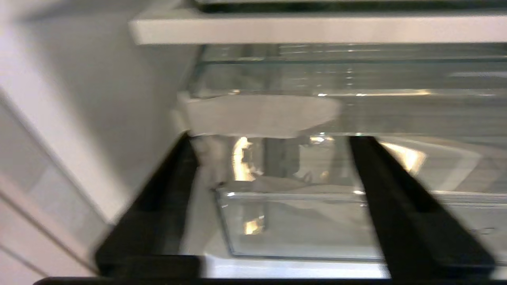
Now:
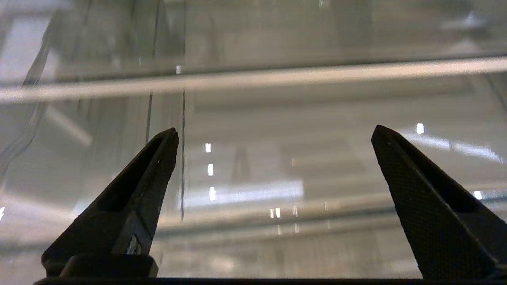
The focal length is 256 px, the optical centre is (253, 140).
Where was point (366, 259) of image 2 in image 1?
out of view
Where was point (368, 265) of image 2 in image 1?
out of view
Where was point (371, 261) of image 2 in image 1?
out of view
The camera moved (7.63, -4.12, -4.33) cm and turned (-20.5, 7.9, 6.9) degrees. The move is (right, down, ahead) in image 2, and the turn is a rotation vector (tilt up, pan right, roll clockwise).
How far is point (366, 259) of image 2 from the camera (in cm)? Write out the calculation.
Match in image 1: out of view, so can't triangulate
Depth by eye ≈ 26.1 cm
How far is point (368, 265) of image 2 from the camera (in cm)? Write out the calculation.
Match in image 1: out of view, so can't triangulate
Depth by eye ≈ 25.9 cm
